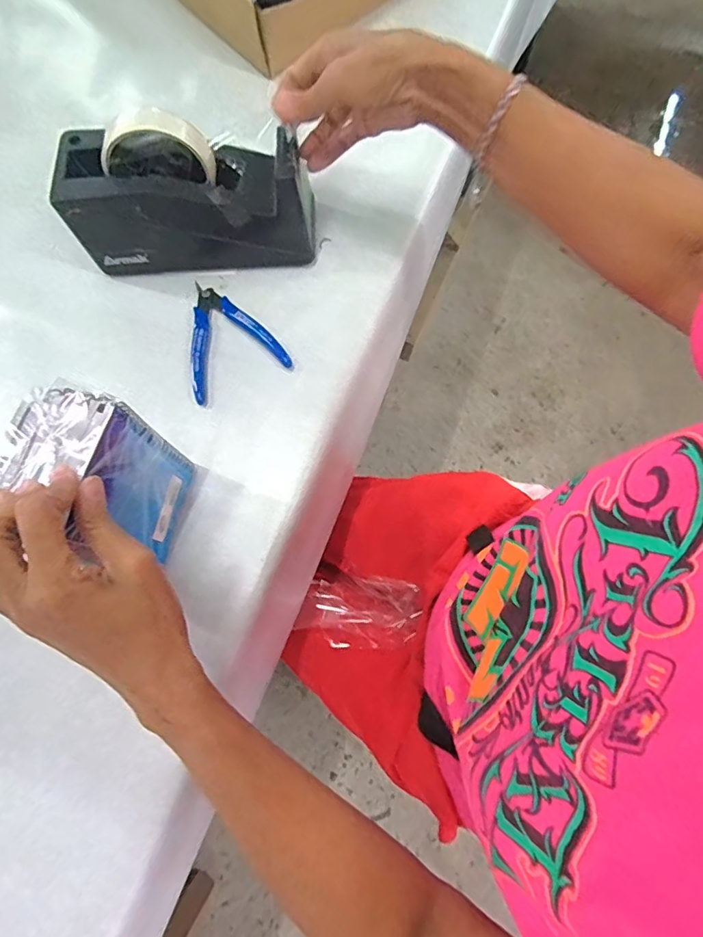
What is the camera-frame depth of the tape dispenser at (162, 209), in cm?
42.8
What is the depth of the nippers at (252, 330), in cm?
46.1
